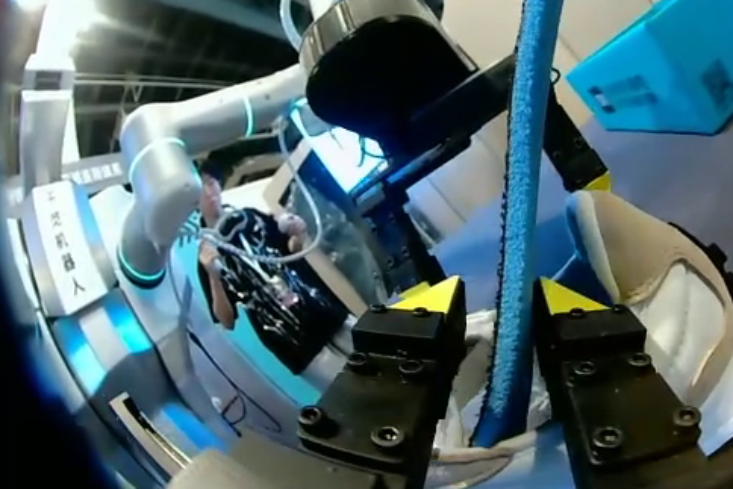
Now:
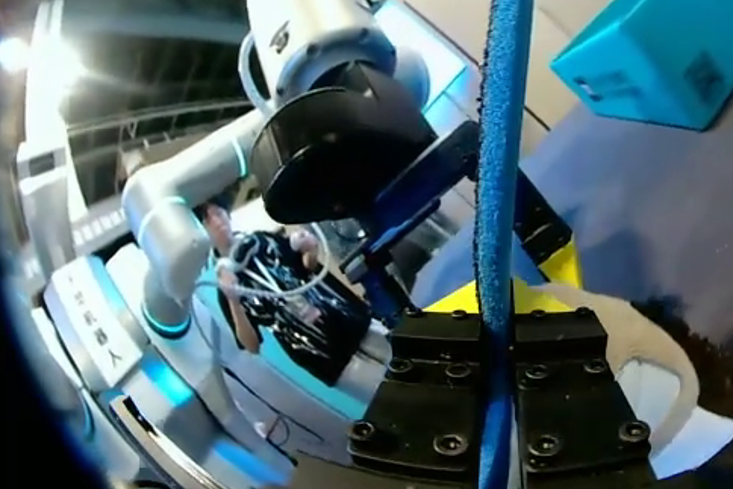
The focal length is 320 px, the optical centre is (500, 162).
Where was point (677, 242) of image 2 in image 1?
[691, 226]
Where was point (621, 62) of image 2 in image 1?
[639, 66]
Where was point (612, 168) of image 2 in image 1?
[622, 171]
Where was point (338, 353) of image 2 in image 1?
[309, 343]
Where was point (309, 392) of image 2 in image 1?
[272, 381]
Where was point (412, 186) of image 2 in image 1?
[453, 111]
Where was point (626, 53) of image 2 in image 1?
[646, 54]
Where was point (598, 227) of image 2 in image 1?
hidden
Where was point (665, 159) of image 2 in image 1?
[676, 160]
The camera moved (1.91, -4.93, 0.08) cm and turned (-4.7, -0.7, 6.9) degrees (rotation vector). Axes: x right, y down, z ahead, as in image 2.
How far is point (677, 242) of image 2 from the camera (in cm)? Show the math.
Match in image 1: (691, 226)
Lens distortion: too large to triangulate
Estimated depth ~ 21.7 cm
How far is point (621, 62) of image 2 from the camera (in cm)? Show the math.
Match in image 1: (639, 66)
Lens distortion: too large to triangulate
Estimated depth ~ 32.4 cm
